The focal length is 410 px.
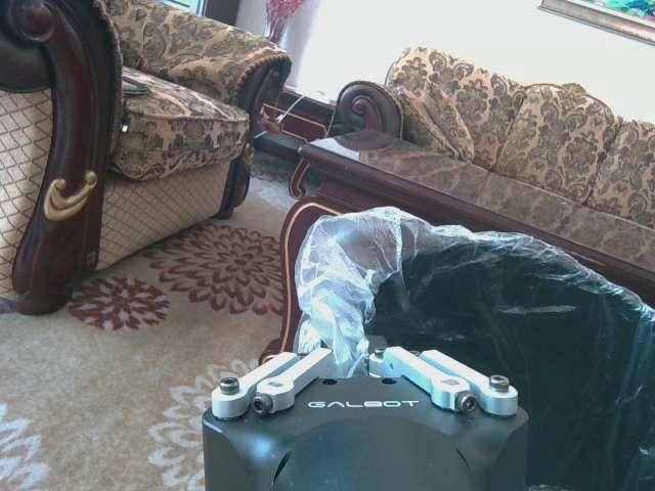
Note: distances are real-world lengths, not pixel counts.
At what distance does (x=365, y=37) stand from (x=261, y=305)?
206.1 cm

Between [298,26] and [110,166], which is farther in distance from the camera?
[298,26]

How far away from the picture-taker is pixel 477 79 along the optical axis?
2.18 metres

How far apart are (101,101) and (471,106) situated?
1.96m

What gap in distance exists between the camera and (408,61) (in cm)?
222.2

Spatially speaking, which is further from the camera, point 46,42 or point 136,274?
point 136,274

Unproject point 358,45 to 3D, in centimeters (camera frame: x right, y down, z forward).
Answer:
(18.5, -129.5, 250.9)

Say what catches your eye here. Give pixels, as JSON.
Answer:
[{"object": "crinkled clear liner", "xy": [348, 277]}]

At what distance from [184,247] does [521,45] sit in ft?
7.34

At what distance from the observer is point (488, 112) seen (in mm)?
2193

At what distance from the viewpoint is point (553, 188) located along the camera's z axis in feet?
6.91

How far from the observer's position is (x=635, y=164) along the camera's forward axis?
208.8 cm

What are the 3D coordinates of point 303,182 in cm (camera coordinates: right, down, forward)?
(-13.4, -36.4, 210.9)

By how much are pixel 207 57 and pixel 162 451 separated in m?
1.14

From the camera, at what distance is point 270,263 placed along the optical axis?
135.4 centimetres

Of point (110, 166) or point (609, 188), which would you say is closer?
point (110, 166)

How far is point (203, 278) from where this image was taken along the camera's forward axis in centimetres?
113.9

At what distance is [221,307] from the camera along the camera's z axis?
3.440ft
